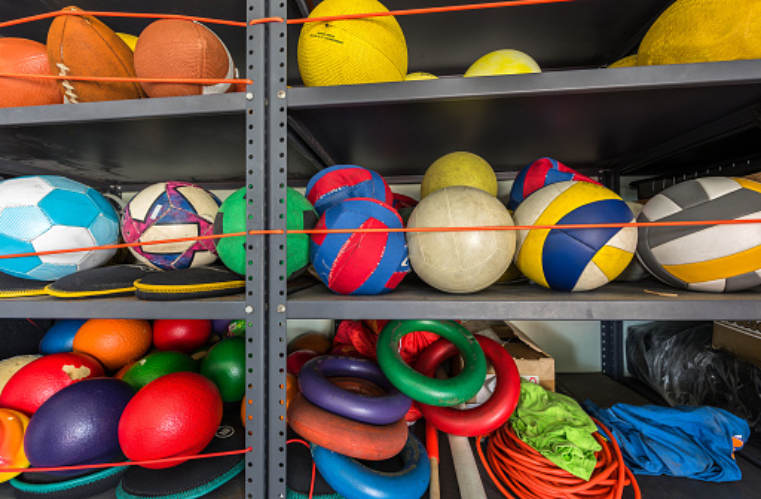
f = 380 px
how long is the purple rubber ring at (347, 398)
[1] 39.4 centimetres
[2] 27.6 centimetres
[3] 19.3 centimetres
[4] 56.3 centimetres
3
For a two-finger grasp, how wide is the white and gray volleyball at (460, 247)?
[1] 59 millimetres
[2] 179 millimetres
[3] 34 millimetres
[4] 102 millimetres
2
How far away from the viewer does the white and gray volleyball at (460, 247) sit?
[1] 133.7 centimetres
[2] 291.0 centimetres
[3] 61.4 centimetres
3
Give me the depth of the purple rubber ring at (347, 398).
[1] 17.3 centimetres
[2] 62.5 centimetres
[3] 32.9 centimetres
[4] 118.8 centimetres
2
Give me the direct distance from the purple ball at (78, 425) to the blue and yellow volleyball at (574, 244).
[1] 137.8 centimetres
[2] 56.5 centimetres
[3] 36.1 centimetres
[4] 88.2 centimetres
4
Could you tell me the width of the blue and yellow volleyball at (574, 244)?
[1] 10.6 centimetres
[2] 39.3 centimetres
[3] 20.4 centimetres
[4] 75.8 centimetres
3
